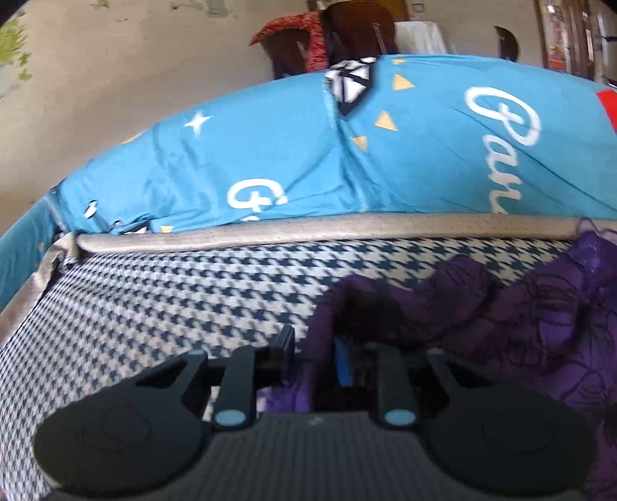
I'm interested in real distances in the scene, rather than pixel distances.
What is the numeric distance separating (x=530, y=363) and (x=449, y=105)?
0.776ft

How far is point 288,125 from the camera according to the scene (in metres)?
0.286

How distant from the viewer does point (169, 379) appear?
0.252 ft

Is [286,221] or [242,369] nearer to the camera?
[242,369]

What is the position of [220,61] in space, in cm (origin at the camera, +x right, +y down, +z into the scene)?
(-50.1, -107.8, 118.0)

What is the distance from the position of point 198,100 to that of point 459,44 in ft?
9.288

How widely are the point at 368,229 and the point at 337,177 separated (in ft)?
0.215

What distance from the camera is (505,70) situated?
19.6cm

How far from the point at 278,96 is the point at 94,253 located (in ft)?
1.546

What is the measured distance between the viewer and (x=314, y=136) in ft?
0.923

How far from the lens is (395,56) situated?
243 mm

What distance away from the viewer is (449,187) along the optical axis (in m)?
0.262

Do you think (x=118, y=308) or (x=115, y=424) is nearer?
(x=115, y=424)

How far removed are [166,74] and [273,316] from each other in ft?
4.486

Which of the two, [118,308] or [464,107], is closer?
[464,107]

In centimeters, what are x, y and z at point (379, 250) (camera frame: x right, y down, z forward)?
(6.1, -1.4, 26.9)

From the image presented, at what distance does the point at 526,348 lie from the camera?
0.141 m

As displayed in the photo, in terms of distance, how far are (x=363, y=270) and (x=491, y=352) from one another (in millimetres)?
135

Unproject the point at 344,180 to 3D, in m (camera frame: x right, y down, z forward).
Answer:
(0.031, -0.089, 0.293)

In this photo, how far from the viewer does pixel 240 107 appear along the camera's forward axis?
29.7 centimetres

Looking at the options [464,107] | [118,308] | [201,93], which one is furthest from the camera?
[201,93]

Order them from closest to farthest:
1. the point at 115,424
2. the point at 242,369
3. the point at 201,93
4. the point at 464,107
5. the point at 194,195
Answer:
the point at 115,424 < the point at 242,369 < the point at 464,107 < the point at 194,195 < the point at 201,93

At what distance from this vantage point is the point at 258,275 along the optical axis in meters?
0.285
